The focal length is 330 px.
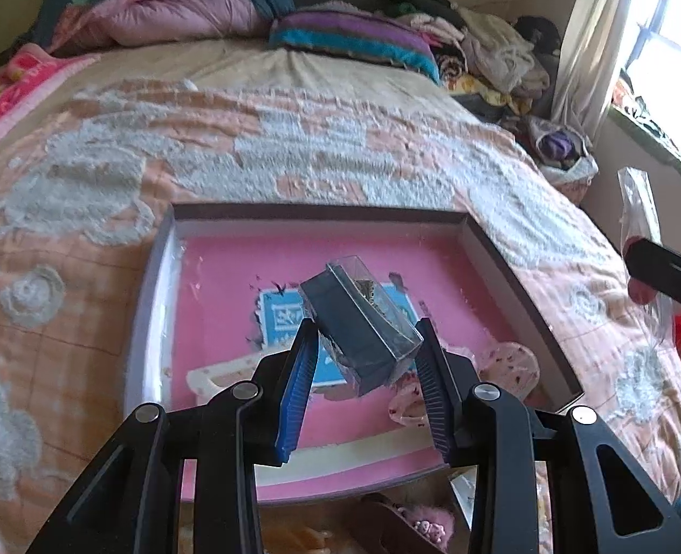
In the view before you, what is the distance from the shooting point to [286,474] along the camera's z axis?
0.168 metres

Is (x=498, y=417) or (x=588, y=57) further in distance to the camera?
(x=588, y=57)

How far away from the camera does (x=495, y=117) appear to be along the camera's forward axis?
143.6 cm

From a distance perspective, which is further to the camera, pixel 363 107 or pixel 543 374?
pixel 363 107

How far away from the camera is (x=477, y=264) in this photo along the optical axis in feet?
1.057

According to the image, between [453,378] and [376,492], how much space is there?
0.383 feet

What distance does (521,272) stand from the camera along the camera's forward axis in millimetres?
342

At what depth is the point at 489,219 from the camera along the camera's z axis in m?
0.402

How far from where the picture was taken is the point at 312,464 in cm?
17.5

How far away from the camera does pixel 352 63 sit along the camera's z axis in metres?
0.890

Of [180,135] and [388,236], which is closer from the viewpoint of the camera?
[388,236]

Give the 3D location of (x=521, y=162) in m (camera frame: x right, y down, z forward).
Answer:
(0.395, -0.245, 0.617)

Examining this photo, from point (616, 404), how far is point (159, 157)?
1.924 feet

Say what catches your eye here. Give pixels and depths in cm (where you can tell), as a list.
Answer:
- pale strip (224, 375): 17.7 cm
- shallow tray (510, 281): 28.1 cm
- dark brown hair clip (407, 547)
- blue card (283, 321): 24.0 cm
- small clear plastic box (362, 323)
- peach-and-white bedspread (95, 207): 27.0 cm

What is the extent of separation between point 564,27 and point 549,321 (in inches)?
81.04

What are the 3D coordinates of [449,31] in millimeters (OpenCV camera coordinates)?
(504, -1165, 1200)

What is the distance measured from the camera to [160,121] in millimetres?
397

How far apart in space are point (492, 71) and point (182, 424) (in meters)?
1.775
